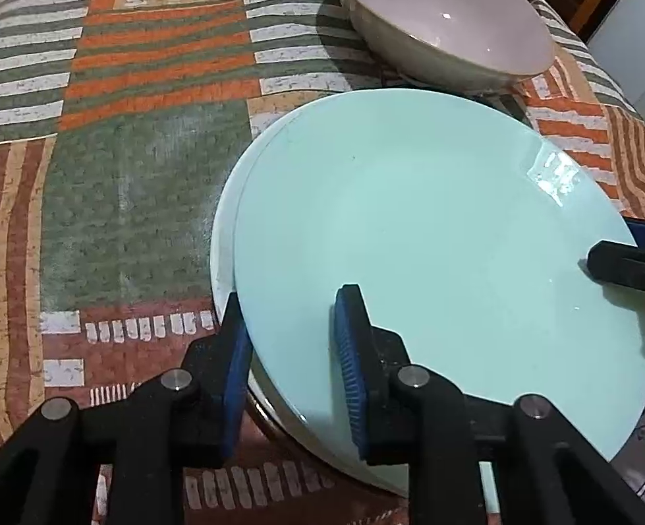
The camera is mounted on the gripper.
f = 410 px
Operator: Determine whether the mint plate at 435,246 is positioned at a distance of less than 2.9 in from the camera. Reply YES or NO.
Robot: NO
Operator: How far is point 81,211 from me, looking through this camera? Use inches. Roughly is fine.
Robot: Close to 7 in.
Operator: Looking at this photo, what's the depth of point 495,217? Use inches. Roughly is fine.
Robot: 7 in, roughly.
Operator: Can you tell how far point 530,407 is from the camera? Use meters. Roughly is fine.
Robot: 0.07 m from the camera.
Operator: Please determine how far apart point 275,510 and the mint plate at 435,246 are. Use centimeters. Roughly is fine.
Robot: I'd say 12 cm.
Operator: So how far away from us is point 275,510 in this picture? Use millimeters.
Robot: It's 133 mm away.
